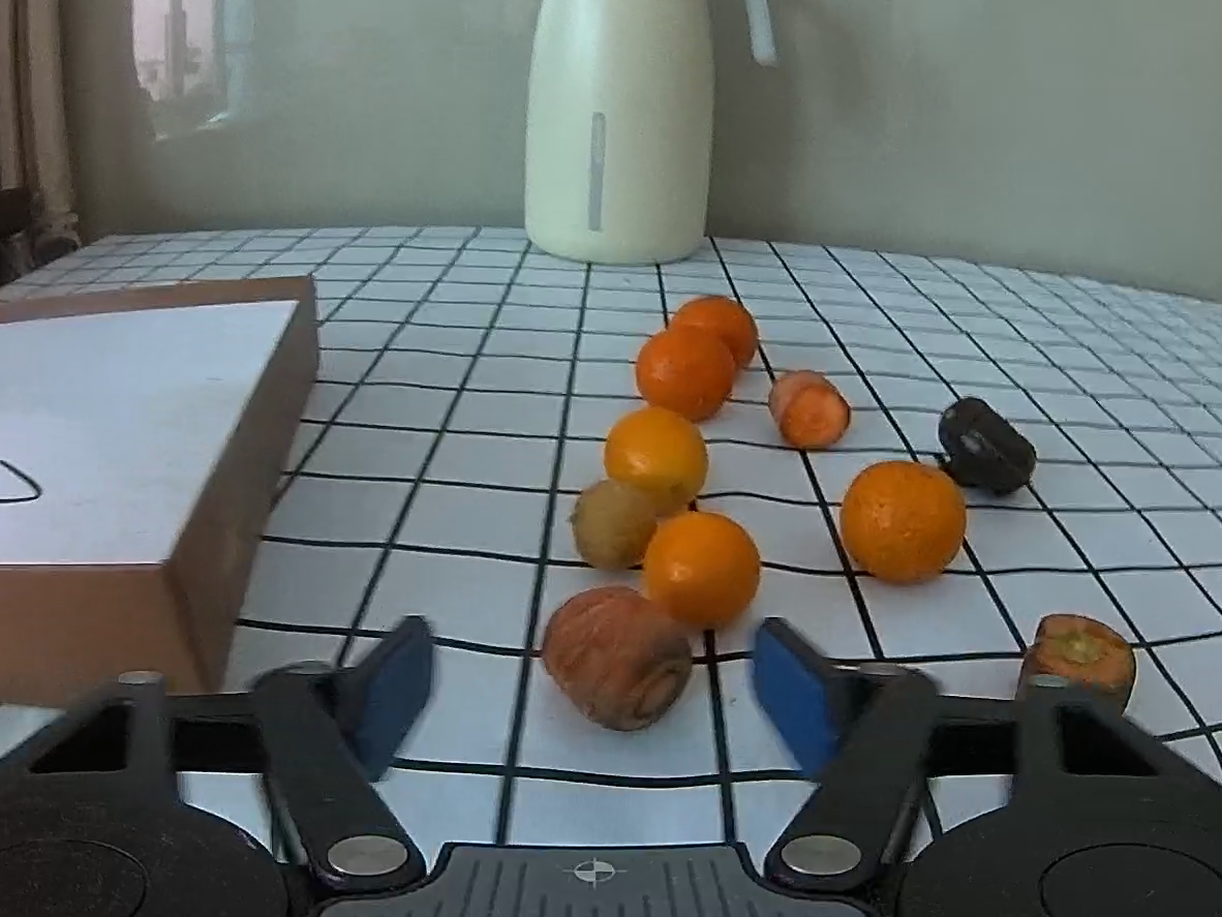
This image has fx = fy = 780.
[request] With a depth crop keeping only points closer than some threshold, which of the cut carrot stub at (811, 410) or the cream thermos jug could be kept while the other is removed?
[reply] the cut carrot stub
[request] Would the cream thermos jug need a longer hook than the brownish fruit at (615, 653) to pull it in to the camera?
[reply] yes
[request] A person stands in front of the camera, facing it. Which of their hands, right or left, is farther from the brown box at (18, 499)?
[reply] left
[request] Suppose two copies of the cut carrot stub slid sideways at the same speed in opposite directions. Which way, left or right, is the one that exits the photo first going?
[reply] right
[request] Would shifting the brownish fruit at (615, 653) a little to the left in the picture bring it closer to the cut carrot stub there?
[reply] no
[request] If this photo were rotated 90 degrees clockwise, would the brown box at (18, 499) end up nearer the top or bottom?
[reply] top
